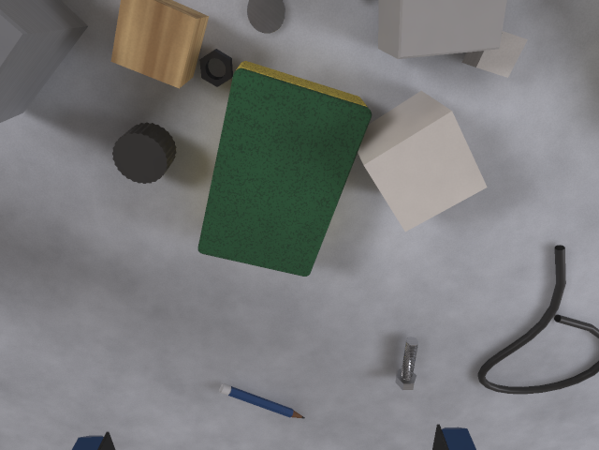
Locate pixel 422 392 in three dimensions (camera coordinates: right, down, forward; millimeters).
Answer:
(115, 156, 360)

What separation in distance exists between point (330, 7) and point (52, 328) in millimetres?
307

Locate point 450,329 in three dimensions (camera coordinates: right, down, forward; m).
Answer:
(0.125, 0.087, 0.320)

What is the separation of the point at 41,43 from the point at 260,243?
5.63 inches

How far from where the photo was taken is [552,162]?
24.8cm

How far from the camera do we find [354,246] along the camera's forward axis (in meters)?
0.276

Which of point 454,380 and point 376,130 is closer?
point 376,130

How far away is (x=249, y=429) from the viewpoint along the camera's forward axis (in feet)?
1.250

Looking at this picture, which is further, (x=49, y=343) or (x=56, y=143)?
(x=49, y=343)

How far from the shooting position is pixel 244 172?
0.211 metres

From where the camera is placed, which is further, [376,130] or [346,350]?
[346,350]

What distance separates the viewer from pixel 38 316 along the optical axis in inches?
11.80

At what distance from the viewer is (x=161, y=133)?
0.732 ft

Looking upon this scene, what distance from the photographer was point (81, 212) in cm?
25.6

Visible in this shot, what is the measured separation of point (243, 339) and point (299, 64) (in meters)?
0.216

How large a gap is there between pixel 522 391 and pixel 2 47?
442mm

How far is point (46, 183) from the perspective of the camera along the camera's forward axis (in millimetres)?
245
